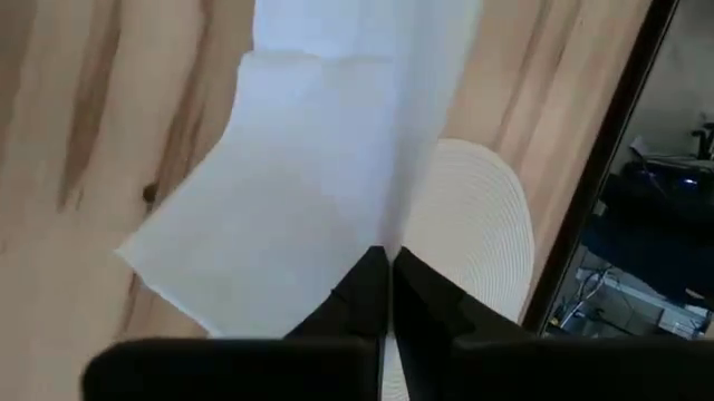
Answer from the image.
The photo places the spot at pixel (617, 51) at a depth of 15.7 inches.
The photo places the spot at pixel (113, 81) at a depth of 5.8 inches.
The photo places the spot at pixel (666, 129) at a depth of 124.4 inches.
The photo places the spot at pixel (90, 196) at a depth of 6.0 inches.
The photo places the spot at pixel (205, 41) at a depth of 6.4 inches.
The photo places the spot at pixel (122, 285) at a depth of 6.7 inches.
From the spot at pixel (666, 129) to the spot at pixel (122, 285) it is 164.9 inches.
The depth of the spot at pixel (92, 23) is 5.4 inches.
